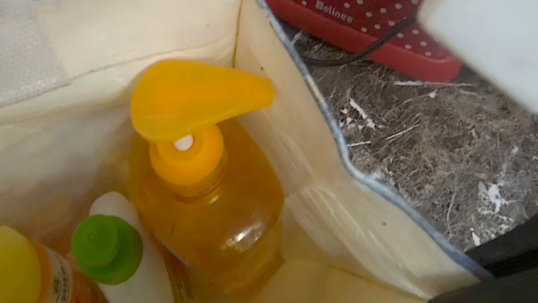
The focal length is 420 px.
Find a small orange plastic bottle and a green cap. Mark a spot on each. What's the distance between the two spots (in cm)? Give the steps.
Small orange plastic bottle: pixel (206, 192), depth ≈ 20.3 cm
Green cap: pixel (108, 244), depth ≈ 19.8 cm
Difference across the image ≈ 5.1 cm
Depth difference = 20.3 - 19.8 = 0.5 cm
Straight-line distance = sqrt(difference across the image^2 + depth difference^2) = sqrt(5.1^2 + 0.5^2) = 5.1 cm
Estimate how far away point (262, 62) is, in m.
0.166
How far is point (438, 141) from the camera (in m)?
0.431
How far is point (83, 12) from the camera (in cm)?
14.9
